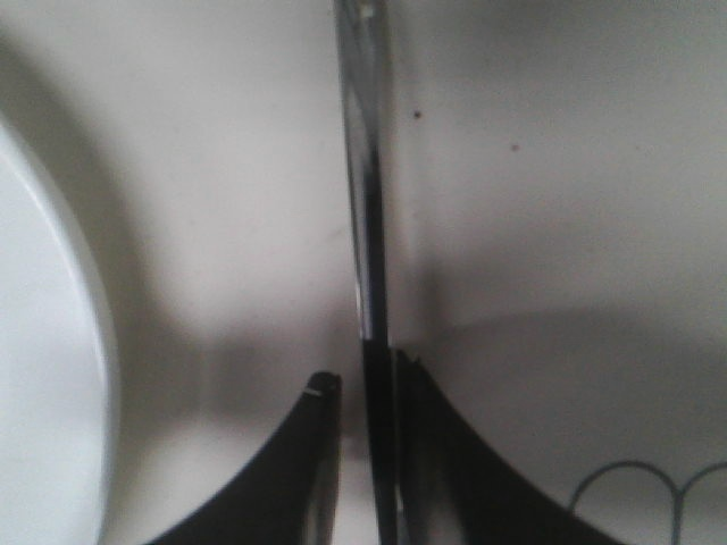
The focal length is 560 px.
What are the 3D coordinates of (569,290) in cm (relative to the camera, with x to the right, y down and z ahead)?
(4.6, 0.7, 12.4)

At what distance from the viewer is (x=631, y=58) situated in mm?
117

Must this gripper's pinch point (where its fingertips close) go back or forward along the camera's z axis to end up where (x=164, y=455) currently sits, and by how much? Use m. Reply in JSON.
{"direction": "forward", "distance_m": 0.019}

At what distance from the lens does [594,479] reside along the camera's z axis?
128 millimetres

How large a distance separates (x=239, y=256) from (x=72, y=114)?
49mm

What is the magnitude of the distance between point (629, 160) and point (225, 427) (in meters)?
0.109

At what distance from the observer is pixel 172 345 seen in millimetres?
133

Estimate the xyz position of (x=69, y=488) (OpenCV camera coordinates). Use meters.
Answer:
(-0.069, 0.054, 0.133)

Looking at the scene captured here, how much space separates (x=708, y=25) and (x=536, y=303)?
6.7 centimetres

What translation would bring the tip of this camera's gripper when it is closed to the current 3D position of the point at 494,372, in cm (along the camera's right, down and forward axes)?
(2.8, -0.6, 1.1)

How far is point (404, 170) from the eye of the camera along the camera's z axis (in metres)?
0.124

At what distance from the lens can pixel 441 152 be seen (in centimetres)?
12.3

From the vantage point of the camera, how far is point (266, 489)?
0.072m

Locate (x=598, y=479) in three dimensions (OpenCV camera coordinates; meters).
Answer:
(0.054, 0.050, 0.128)

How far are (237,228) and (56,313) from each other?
45mm

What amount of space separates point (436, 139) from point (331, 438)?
6.7 centimetres

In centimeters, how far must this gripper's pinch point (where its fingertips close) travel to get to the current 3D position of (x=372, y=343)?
1.7

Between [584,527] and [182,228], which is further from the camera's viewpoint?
[182,228]

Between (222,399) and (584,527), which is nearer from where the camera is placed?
(584,527)

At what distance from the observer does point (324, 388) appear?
0.335 ft

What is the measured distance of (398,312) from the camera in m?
0.128

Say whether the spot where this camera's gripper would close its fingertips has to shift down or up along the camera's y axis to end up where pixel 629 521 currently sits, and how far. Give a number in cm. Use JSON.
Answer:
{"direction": "down", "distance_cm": 2.8}

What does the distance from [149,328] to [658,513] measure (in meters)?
0.125

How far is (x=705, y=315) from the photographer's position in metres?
0.122
